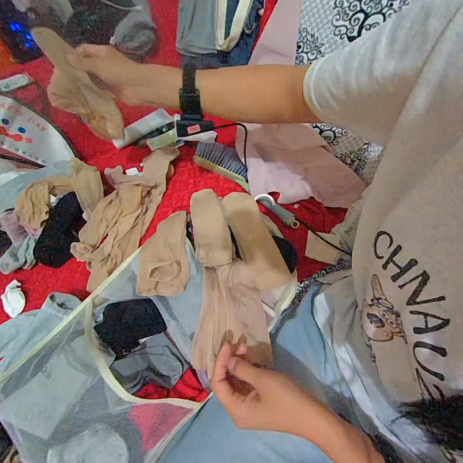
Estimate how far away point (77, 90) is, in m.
0.39
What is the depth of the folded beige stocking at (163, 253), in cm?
46.3
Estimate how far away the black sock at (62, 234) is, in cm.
53.8
